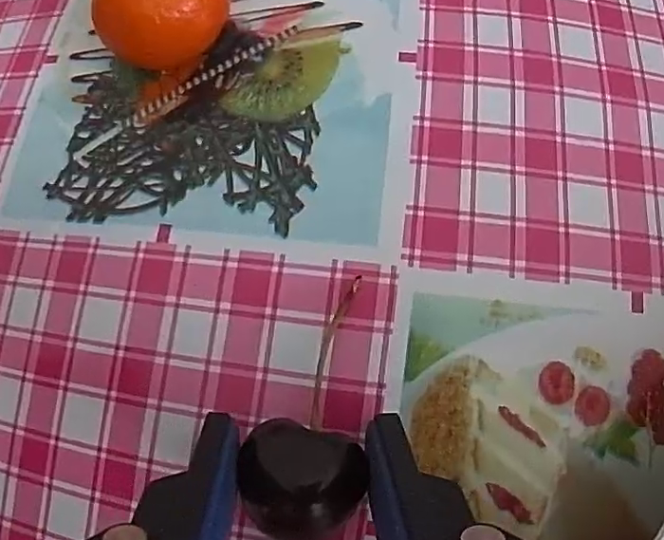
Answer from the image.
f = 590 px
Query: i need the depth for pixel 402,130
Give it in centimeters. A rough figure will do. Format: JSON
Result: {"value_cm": 15}
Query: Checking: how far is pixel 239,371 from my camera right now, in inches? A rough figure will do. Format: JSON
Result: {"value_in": 5}
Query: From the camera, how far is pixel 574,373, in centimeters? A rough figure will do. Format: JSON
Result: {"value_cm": 13}
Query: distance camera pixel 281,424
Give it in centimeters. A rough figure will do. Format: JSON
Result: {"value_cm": 12}
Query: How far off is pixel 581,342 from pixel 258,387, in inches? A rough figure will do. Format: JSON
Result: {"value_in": 3}
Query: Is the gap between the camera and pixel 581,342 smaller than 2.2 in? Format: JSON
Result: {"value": false}
